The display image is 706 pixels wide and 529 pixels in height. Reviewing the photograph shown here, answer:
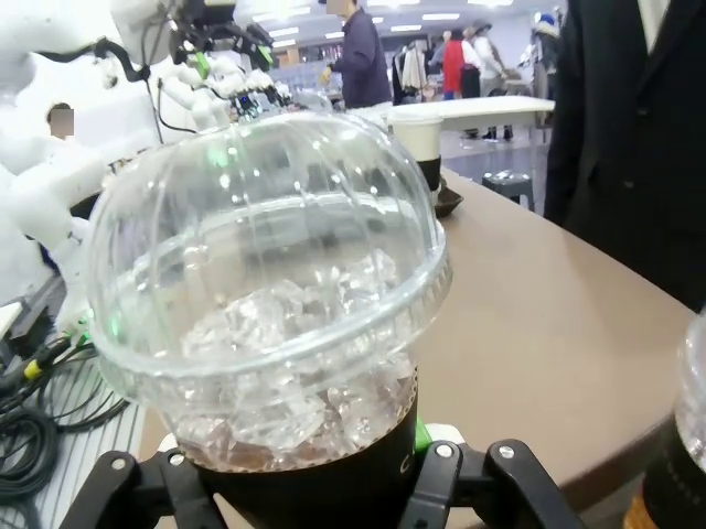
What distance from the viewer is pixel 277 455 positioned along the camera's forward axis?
0.084 metres

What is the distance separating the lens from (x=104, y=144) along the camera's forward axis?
1971mm

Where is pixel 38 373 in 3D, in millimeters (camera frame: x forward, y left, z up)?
(574, 600, -187)

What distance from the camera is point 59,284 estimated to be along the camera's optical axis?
9.151ft

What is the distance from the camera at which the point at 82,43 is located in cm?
53.2

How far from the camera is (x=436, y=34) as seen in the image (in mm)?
5359

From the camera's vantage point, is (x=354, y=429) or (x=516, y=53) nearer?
(x=354, y=429)

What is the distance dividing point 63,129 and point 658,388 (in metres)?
2.834

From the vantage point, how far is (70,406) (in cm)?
56.3

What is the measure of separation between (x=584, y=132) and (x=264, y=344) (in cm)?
69.8

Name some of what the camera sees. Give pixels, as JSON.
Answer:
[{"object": "cup", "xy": [269, 331]}]

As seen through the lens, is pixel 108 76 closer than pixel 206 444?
No

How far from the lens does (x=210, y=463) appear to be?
0.087 m

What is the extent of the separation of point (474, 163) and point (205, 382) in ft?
14.162

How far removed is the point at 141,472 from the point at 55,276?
12.980 feet

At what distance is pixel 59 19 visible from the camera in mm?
491

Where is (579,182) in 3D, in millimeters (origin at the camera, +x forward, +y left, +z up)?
(599, -388, 159)

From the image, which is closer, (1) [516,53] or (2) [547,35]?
(2) [547,35]
